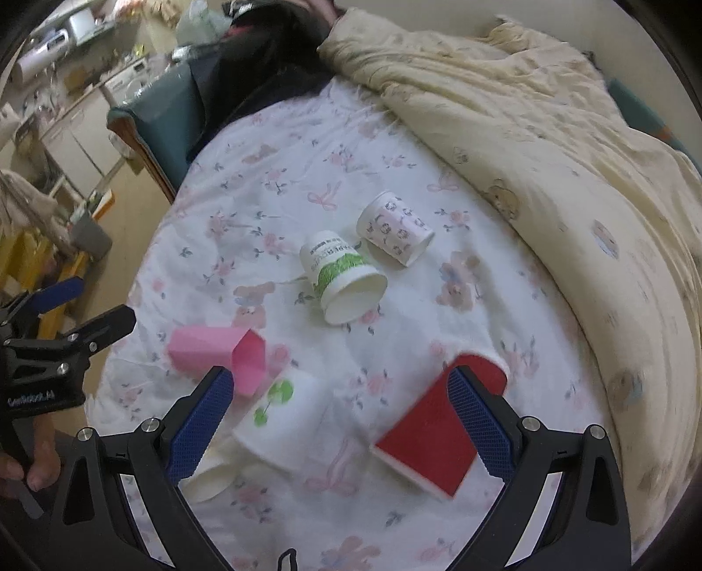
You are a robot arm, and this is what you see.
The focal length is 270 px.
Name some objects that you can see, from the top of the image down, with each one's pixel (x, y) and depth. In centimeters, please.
1. teal chair: [161, 124], 32.9 cm
2. white paper cup: [387, 222], 27.9 cm
3. white paper cup: [347, 287], 24.1 cm
4. pink paper cup: [194, 349], 22.9 cm
5. white paper cup: [280, 429], 18.9 cm
6. red paper cup: [430, 446], 16.1 cm
7. white paper cup: [217, 469], 20.8 cm

